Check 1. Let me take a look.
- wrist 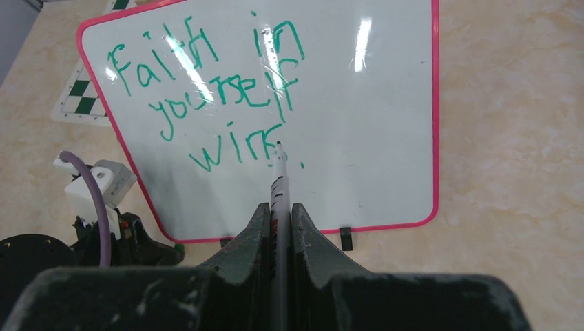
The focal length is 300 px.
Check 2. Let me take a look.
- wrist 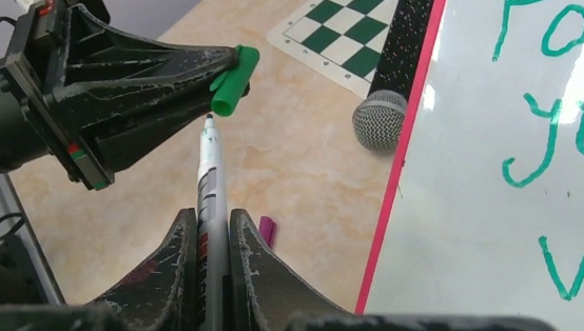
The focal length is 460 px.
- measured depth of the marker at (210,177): 15.8cm
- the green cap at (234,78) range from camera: 20.6cm
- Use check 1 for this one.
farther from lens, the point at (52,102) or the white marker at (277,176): The point at (52,102)
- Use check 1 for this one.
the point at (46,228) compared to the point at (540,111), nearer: The point at (540,111)
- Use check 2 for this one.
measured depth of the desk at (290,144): 47.0cm
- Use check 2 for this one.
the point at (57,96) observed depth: 18.6cm
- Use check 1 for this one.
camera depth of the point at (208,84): 30.3cm
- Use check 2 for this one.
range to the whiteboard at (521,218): 23.9cm
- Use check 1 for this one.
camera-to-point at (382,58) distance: 26.8cm
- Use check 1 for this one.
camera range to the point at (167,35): 28.7cm
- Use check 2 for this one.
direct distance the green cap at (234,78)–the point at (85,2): 15.8cm
